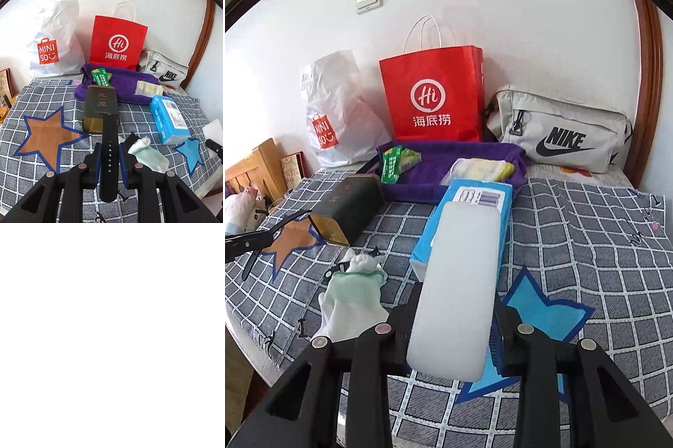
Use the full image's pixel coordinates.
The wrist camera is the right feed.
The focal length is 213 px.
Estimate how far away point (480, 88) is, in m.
0.417
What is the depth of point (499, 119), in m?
0.447
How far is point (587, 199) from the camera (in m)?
0.352
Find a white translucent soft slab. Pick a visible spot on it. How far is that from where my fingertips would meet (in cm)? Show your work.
Where the fingertips would meet: at (456, 293), depth ≈ 12.9 cm
White translucent soft slab: at (457, 293), depth ≈ 8.3 cm
Forward = object depth − fingertip depth = 8.3 − 12.9 = -4.6 cm
Right of the fingertips ≈ 0.0 cm
Down from the fingertips ≈ -1.3 cm
Distance = √(forward² + right² + down²) = √((-4.6)² + 0.0² + (-1.3)²) = 4.8 cm
